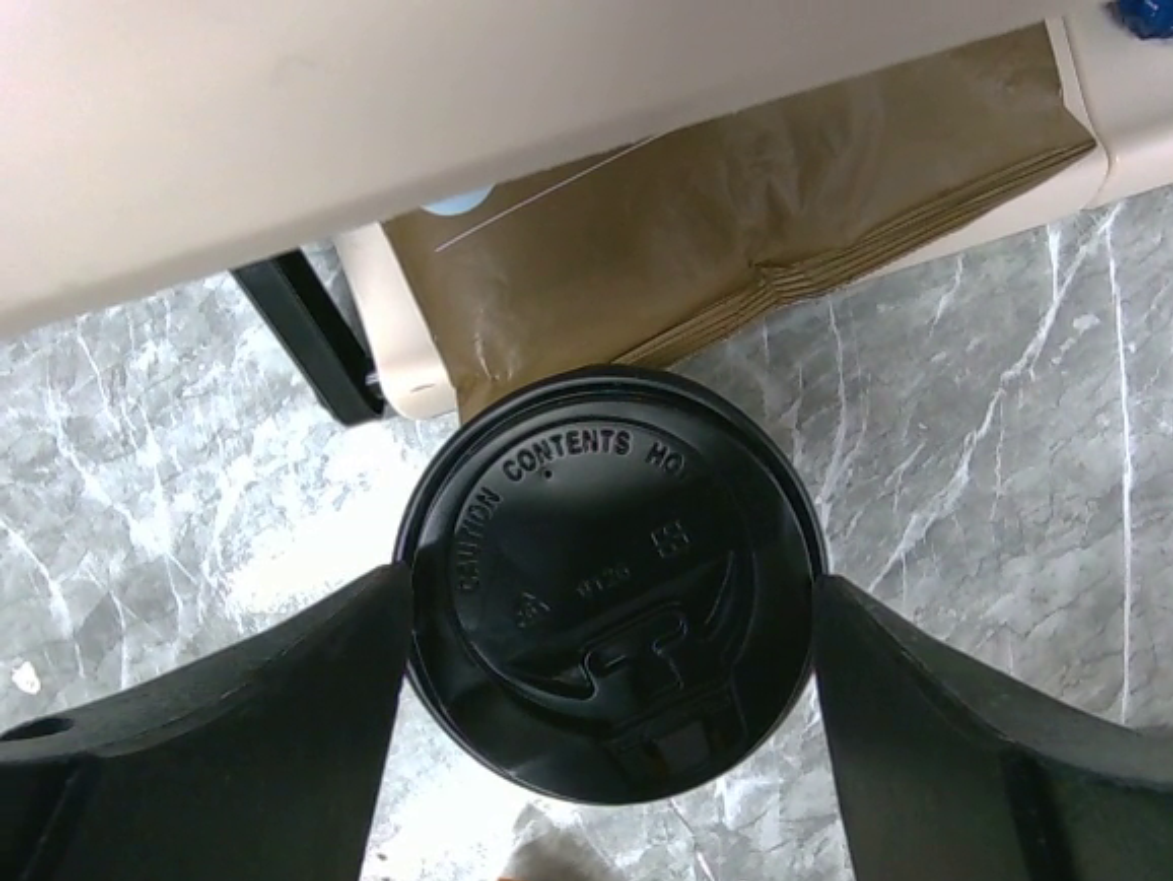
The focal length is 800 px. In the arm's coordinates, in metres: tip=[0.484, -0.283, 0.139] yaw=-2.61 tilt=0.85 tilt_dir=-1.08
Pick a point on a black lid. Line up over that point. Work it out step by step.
Black lid: at (611, 543)
Spot straight below the gripper: (615, 583)
Gap right in the image ~ 0.000 m
Gap up in the image ~ 0.007 m
Image right, in the arm's axes = (cos(yaw), sin(yaw)) = (cos(-2.61), sin(-2.61)) = (-0.862, -0.507)
Image up, in the arm's axes = (-sin(yaw), cos(yaw)) = (0.507, -0.862)
Move = gap right * image right + gap up * image up = 0.000 * (-0.862, -0.507) + 0.007 * (0.507, -0.862) = (0.004, -0.006) m
Goal = tip + move = (0.484, -0.283) + (0.004, -0.006) = (0.488, -0.289) m
Length of the move = sqrt(0.004**2 + (-0.006)**2) = 0.007 m
Already lined up (within 0.02 m)? 0.007 < 0.02, so yes
